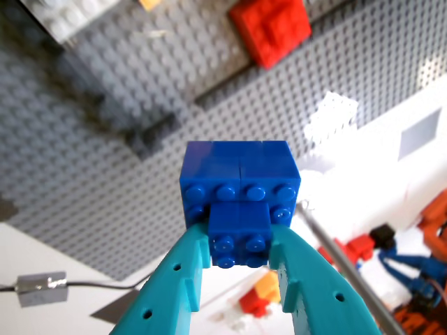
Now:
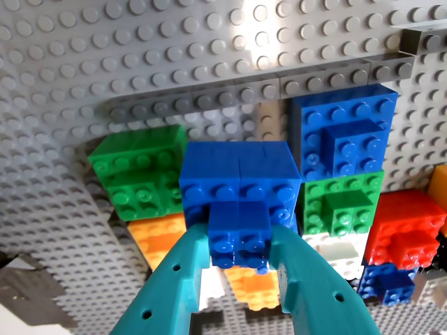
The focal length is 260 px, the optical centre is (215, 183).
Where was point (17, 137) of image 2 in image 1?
out of view
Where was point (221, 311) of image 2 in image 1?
[170, 115]
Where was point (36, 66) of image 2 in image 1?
out of view
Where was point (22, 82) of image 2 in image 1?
out of view
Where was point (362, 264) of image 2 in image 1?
out of view
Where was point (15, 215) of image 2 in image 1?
out of view
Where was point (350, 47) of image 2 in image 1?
out of view
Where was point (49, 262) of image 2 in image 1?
out of view
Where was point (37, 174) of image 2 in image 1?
out of view
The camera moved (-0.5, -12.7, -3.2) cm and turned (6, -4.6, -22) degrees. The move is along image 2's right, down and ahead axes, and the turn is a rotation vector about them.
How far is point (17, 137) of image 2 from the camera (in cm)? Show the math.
Same point in image 1: out of view, so can't triangulate
Depth by eye ≈ 10.8 cm
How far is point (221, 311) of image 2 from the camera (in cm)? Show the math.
Same point in image 1: (170, 115)
Lens distortion: small
With the camera's turn undone = (170, 115) rotated by (-6, 4.6, 22) degrees = (214, 136)
Disparity in y = 136 - 311 = -175 px
Pixels from centre = 136 - 183 = -47 px
Depth = (focal length · move down - pixels from centre · move ahead) / disparity = (260 · (-12.7) - (-47) · (-3.2)) / (-175) = (-3302 - 150.4) / (-175) = -3452.4 / (-175) = 19.7 cm
